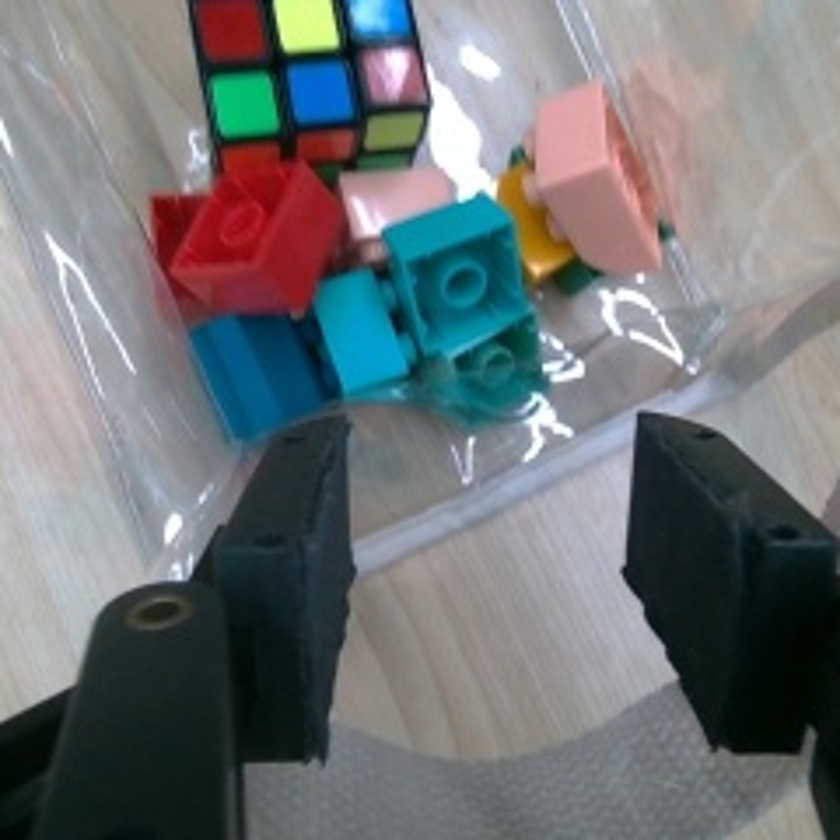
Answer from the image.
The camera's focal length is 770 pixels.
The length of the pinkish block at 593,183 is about 5.3 centimetres.
